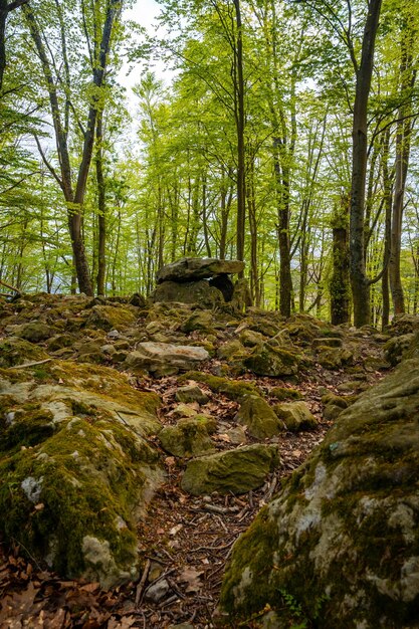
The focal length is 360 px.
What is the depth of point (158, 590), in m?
1.941
